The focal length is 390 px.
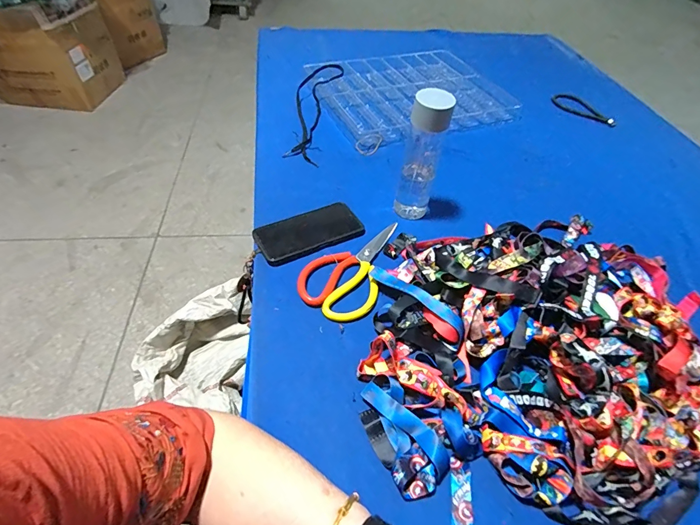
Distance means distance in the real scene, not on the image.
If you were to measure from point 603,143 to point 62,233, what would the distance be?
1895mm

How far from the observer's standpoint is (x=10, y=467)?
196 millimetres

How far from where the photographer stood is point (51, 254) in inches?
59.48

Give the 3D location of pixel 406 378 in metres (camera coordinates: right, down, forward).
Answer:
(0.063, 0.131, 0.440)

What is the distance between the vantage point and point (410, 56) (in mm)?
1080

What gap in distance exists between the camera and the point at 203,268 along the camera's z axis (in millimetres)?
1534

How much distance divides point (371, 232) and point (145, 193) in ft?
5.170

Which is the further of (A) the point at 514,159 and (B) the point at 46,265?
(B) the point at 46,265

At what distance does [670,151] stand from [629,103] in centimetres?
21.4

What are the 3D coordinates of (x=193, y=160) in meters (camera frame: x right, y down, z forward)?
(-0.822, -0.534, 2.043)

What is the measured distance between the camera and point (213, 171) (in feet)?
6.451

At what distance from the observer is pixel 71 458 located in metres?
0.234

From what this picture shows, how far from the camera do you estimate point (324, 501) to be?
31.9 centimetres

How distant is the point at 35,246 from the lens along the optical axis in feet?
5.018

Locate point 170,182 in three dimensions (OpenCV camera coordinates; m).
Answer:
(-0.867, -0.385, 1.877)

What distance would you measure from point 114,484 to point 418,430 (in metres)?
0.272

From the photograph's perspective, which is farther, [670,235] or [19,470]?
[670,235]

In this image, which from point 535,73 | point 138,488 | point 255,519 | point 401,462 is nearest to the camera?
point 138,488

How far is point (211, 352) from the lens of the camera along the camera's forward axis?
3.239 feet

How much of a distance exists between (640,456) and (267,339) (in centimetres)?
42.4

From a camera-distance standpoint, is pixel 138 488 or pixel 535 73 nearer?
pixel 138 488

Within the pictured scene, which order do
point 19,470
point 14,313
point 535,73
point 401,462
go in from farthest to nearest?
point 14,313 → point 535,73 → point 401,462 → point 19,470

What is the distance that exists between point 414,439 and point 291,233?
350 mm
